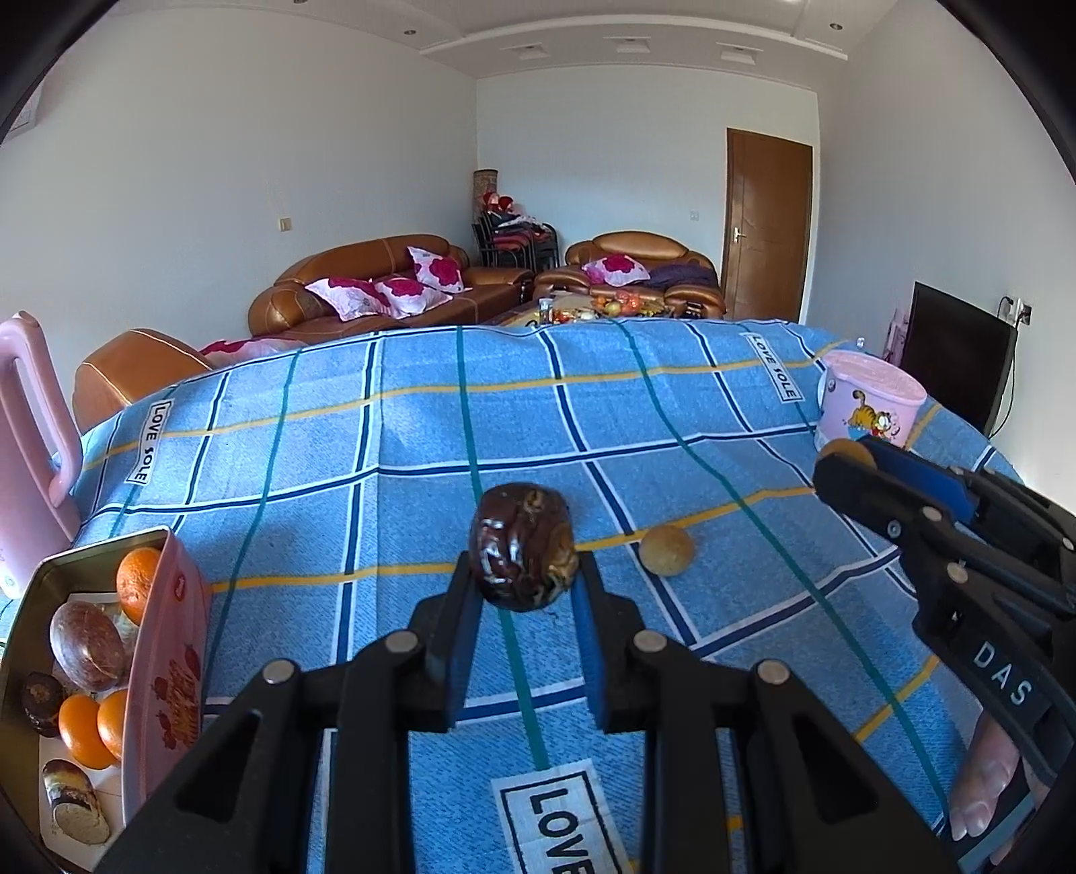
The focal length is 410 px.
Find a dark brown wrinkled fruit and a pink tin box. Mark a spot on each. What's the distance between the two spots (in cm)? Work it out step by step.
Dark brown wrinkled fruit: pixel (521, 544), depth: about 10.3 cm
Pink tin box: pixel (865, 396), depth: about 22.8 cm
Offset in the image plane: about 26.4 cm
Depth offset = 22.8 - 10.3 = 12.5 cm
Total distance = sqrt(offset in the image plane^2 + depth offset^2) = sqrt(26.4^2 + 12.5^2) = 29.2 cm
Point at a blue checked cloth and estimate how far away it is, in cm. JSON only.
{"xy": [319, 481], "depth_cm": 25.5}
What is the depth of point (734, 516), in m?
0.225
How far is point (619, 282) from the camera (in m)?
2.951
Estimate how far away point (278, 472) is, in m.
0.261
